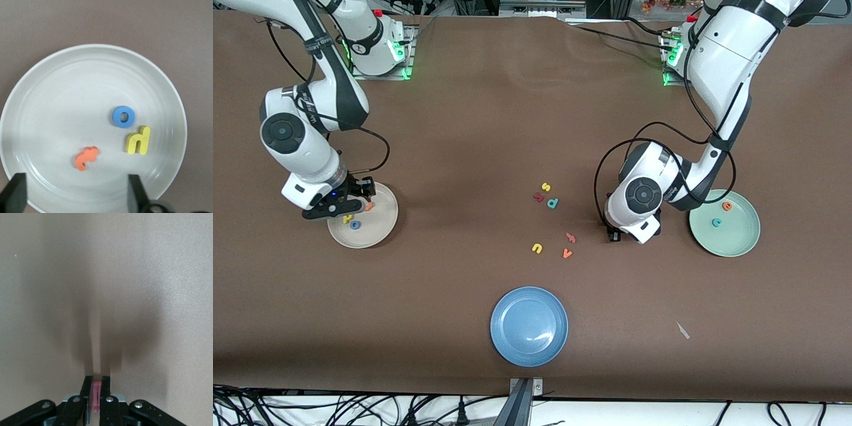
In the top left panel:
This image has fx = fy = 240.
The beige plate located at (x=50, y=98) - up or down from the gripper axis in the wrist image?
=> Up.
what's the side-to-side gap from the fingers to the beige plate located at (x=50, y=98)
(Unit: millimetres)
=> Left by 35 millimetres.
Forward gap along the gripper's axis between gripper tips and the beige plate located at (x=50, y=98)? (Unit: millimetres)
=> 97 millimetres.
